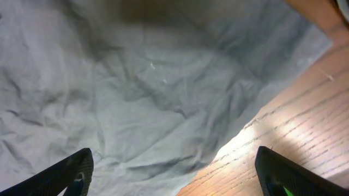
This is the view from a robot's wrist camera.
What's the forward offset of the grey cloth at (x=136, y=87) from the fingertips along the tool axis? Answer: Around 3.5 in to go.
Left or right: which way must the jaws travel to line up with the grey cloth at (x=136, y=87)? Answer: From what I can see, left.
